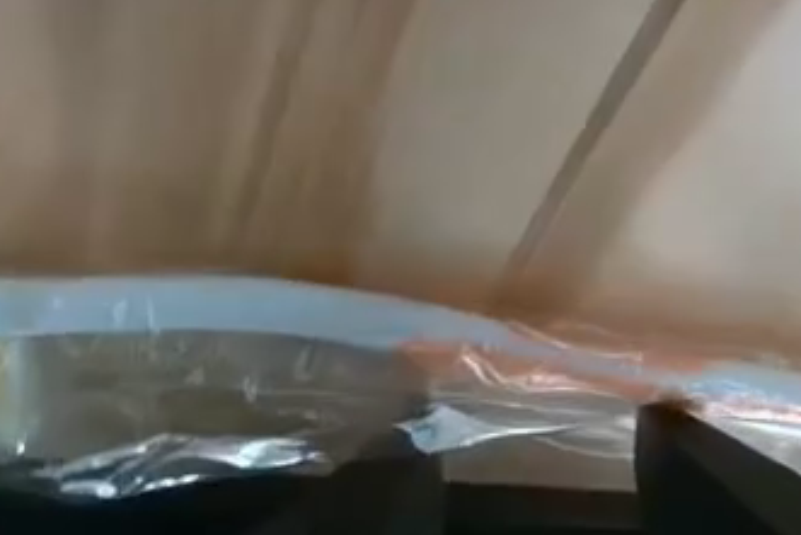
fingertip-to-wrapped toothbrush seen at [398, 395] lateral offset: Left: 20 mm.
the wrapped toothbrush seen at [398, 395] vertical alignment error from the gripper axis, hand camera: Up: 11 mm.
